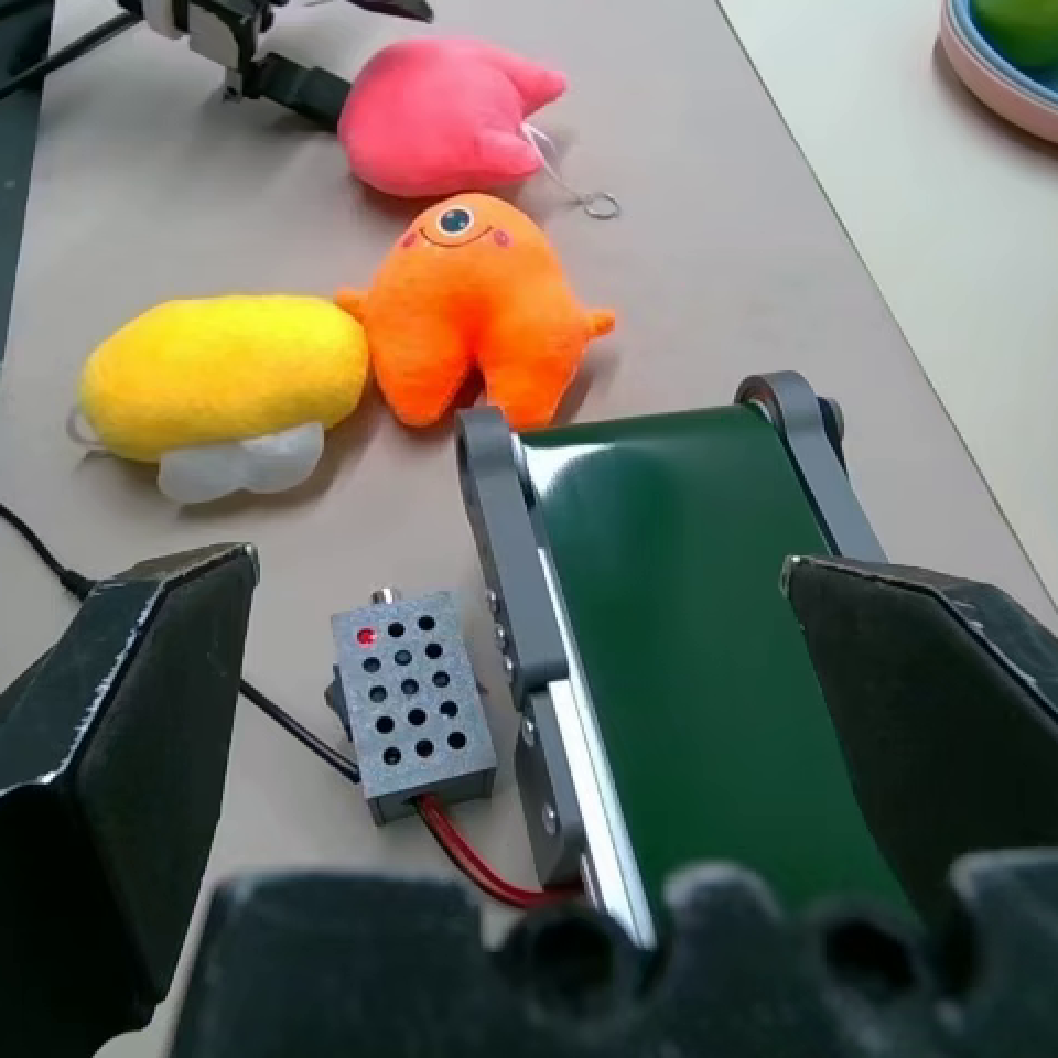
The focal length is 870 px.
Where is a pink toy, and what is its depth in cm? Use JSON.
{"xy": [437, 111], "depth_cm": 37.2}
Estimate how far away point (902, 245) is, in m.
0.41
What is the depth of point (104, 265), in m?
0.38
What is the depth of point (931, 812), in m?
0.07
